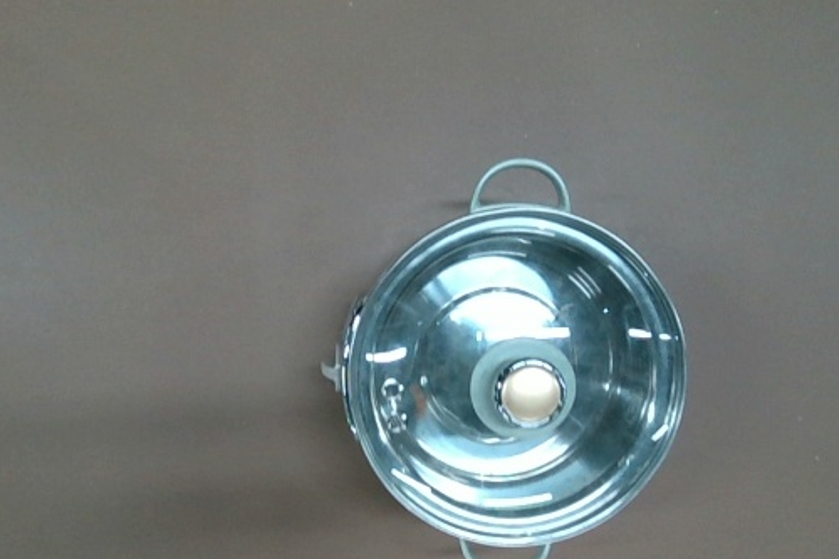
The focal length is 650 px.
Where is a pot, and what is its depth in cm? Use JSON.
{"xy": [509, 370], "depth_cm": 41.2}
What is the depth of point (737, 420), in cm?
59.3
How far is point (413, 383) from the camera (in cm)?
52.7
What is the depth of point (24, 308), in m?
0.574
